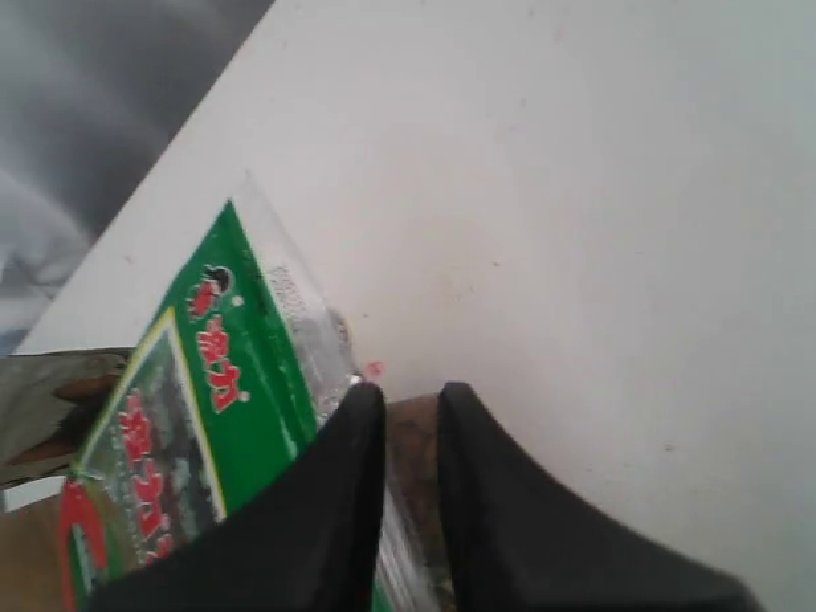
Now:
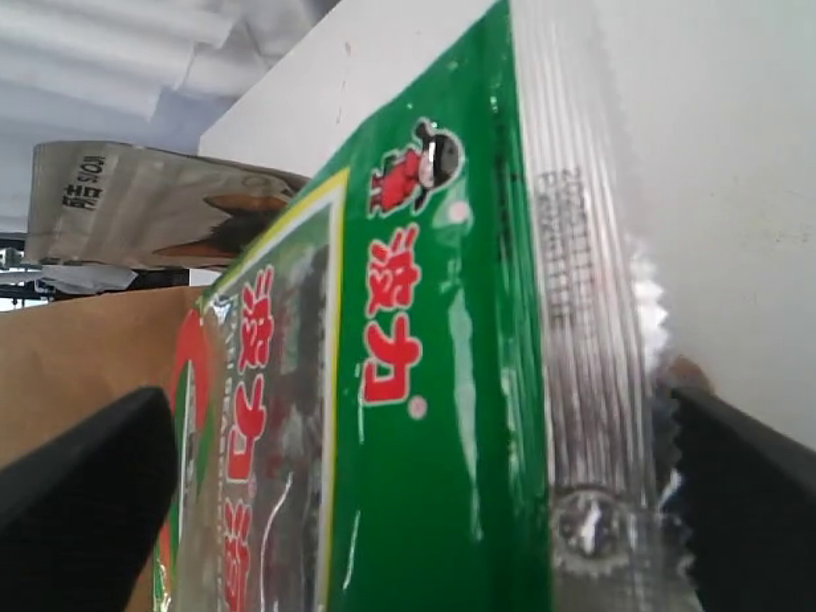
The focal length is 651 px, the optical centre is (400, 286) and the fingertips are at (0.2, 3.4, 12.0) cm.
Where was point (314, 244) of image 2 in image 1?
[161, 364]
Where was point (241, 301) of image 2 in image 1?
[118, 427]
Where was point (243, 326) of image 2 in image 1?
[124, 441]
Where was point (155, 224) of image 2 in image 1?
[11, 430]
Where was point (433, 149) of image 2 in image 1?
[215, 276]
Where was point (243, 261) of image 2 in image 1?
[109, 404]
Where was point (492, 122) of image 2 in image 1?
[241, 256]
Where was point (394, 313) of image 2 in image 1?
[219, 361]
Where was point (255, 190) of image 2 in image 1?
[94, 371]
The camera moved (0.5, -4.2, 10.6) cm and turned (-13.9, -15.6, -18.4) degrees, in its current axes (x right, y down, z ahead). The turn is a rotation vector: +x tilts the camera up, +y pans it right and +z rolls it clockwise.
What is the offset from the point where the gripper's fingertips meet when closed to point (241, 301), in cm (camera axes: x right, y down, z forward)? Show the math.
Match in image 1: (118, 427)
Lens distortion: small
With the camera's turn undone = (118, 427) rotated by (13.9, 15.6, 18.4) degrees = (307, 203)
Parallax in y = 203 - 301 = -98 px
Pixels from centre = 203 - 286 = -83 px
Depth = (focal length × move down - pixels from centre × move ahead) / parallax = (651 × (-4.2) - (-83) × 10.6) / (-98) = (-2734.2 - (-879.8)) / (-98) = -1854.4 / (-98) = 18.9 cm
Right of the camera = (x - centre x) × depth / focal length = (241 - 400) × 18.9 / 651 = -4.6 cm
Down from the camera = (y - centre y) × depth / focal length = (301 - 286) × 18.9 / 651 = 0.4 cm
From the fingertips = (right, down, depth) - fingertips = (-4.6, 0.4, 18.9) - (0.2, 3.4, 12.0) = (-4.8, -3.0, 6.9) cm
Between the fingers? no
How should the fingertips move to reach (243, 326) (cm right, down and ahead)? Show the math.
Match in image 1: (124, 441)
Lens distortion: small
With the camera's turn undone = (124, 441) rotated by (13.9, 15.6, 18.4) degrees = (309, 217)
Parallax in y = 217 - 326 = -109 px
Pixels from centre = 217 - 286 = -69 px
Depth = (focal length × move down - pixels from centre × move ahead) / parallax = (651 × (-4.2) - (-69) × 10.6) / (-109) = (-2734.2 - (-731.4)) / (-109) = -2002.8 / (-109) = 18.4 cm
Right of the camera = (x - centre x) × depth / focal length = (243 - 400) × 18.4 / 651 = -4.4 cm
Down from the camera = (y - centre y) × depth / focal length = (326 - 286) × 18.4 / 651 = 1.1 cm
From the fingertips = (right, down, depth) - fingertips = (-4.4, 1.1, 18.4) - (0.2, 3.4, 12.0) = (-4.6, -2.3, 6.4) cm
Between the fingers? no
